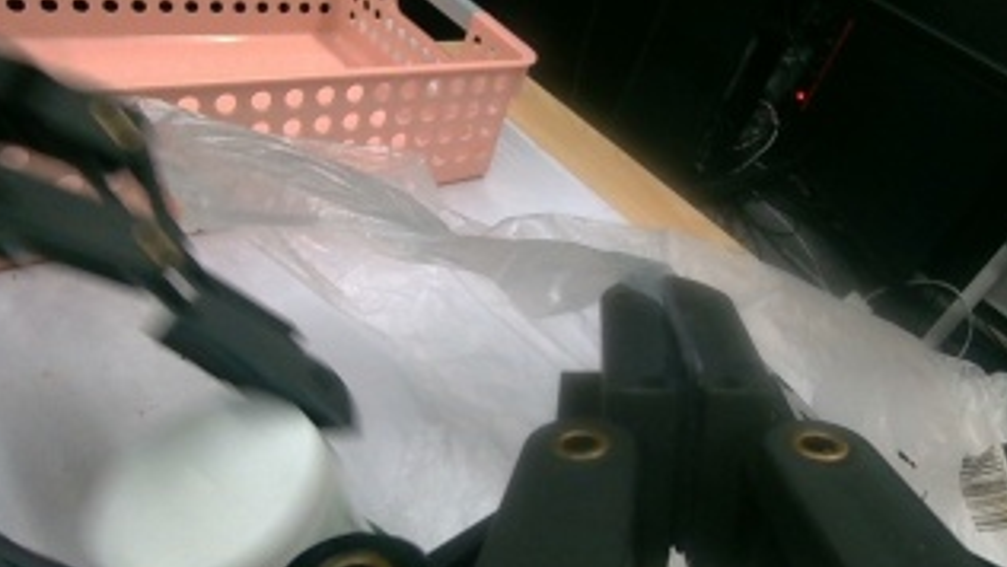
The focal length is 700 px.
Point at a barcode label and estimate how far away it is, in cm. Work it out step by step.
Position in the image: (992, 498)
Opposite edges: (977, 456), (1003, 528)
Apparent size = sqrt((1003 - 977)**2 + (528 - 456)**2) = 77 px
Actual size ~ 3.1 cm
Distance = focal length * actual size / apparent size = 700 * 3.1 / 77 = 28.2 cm
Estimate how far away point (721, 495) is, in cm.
8.0
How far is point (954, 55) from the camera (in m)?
0.944
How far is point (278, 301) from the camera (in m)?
0.316
